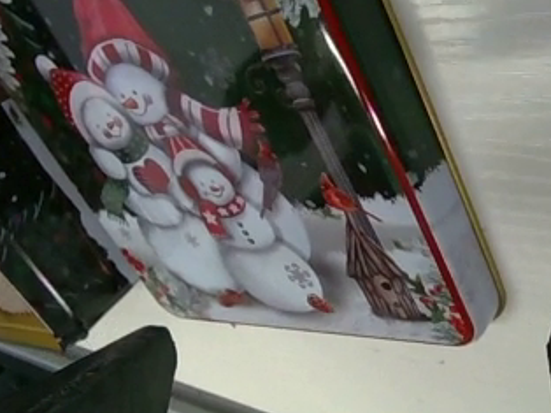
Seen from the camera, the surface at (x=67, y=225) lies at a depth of 30.2 cm.
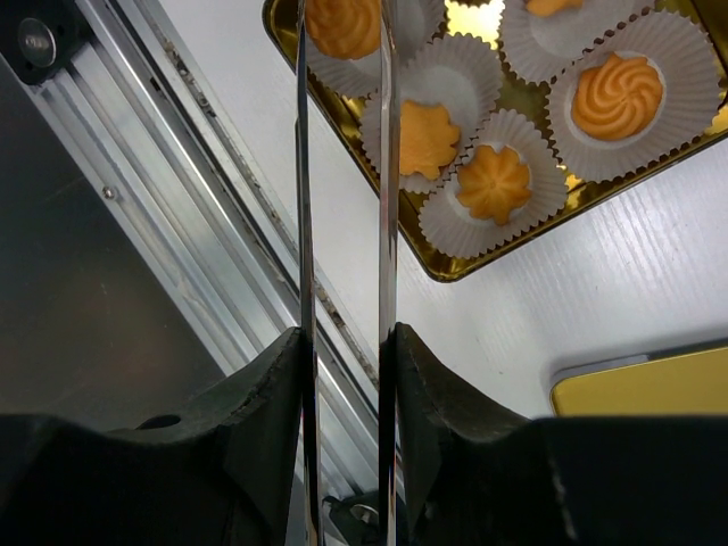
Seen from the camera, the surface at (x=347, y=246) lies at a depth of 30.8 cm.
